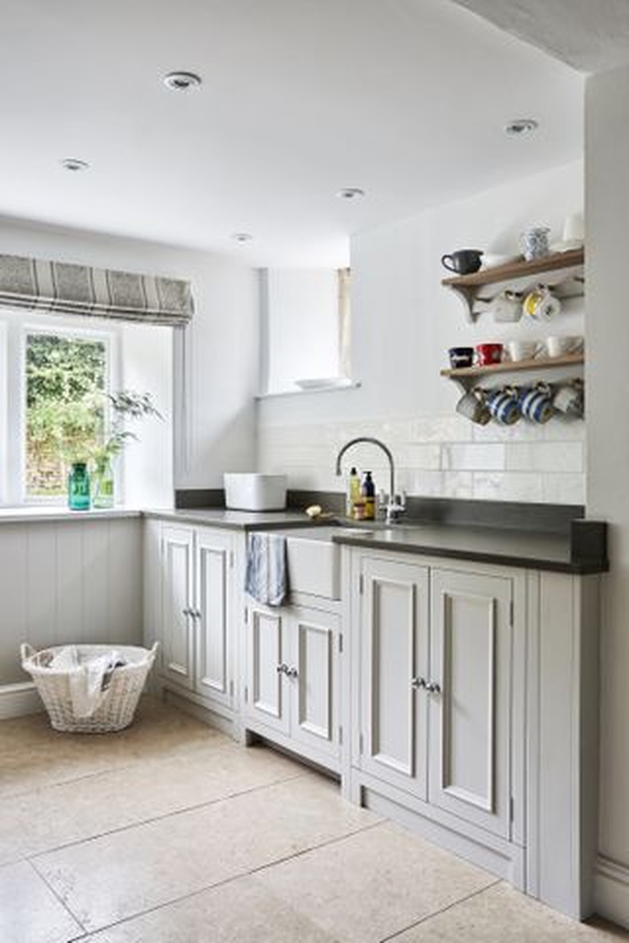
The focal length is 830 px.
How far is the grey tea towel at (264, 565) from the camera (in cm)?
313.1
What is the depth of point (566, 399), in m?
2.883
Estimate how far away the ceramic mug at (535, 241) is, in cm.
293.0
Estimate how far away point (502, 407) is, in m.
3.084
